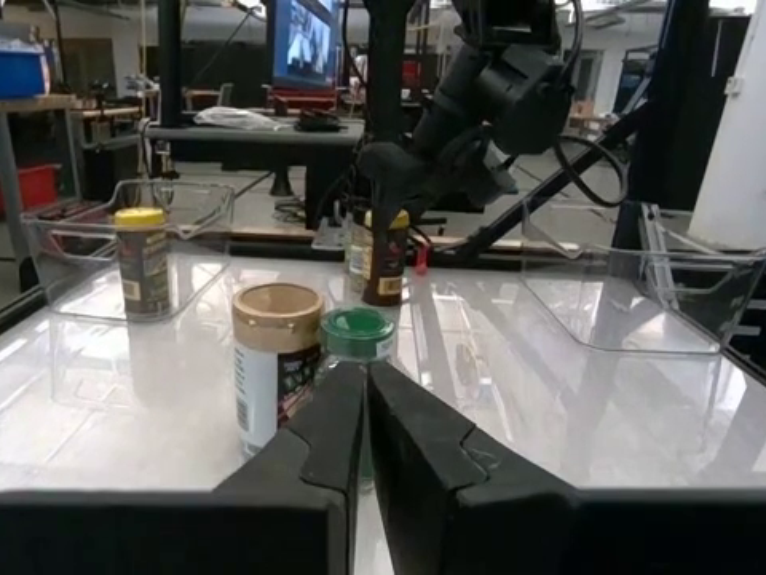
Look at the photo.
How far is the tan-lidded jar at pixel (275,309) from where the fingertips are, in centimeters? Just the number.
21.3
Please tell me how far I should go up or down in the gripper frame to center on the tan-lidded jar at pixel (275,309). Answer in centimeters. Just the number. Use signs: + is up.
-6.2
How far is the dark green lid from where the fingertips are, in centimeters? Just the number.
18.1
